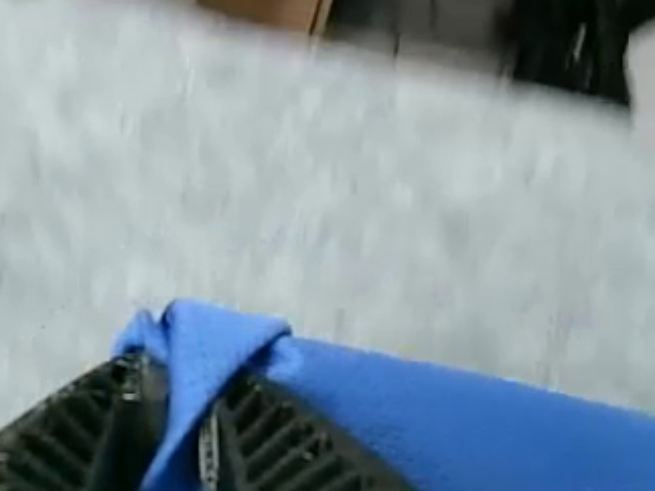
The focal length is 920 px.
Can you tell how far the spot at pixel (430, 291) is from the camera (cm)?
29.5 cm
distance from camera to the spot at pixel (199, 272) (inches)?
11.2 in
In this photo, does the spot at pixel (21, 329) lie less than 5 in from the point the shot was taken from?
No
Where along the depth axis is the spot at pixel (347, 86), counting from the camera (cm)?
32.3 cm
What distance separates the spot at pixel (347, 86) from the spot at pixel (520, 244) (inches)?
3.1 in
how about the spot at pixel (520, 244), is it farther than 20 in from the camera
No
